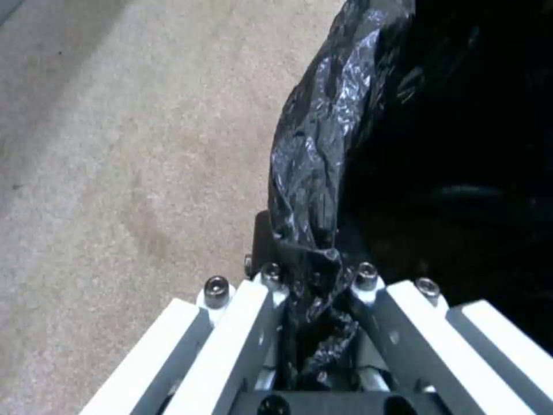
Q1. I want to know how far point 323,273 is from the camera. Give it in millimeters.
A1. 97 mm.

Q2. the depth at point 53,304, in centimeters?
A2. 29.8 cm.

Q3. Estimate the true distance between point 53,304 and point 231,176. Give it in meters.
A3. 0.223 m.

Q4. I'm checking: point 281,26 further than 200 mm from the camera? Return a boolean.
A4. True

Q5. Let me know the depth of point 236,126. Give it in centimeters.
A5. 38.9 cm.

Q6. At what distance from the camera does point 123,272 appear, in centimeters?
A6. 31.7 cm.

